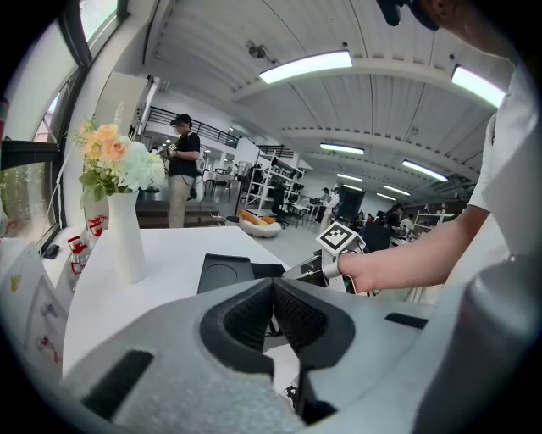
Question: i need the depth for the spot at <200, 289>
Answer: 23.0 cm

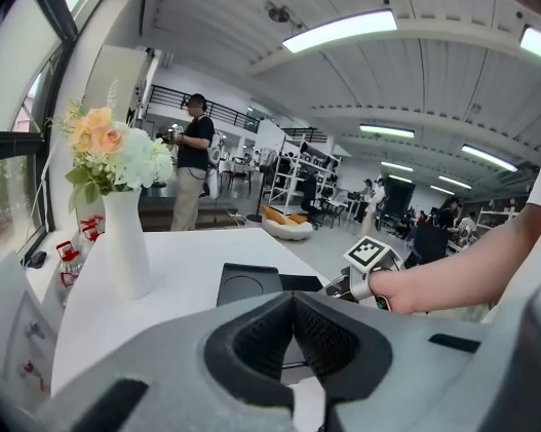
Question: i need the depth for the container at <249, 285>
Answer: 32.1 cm

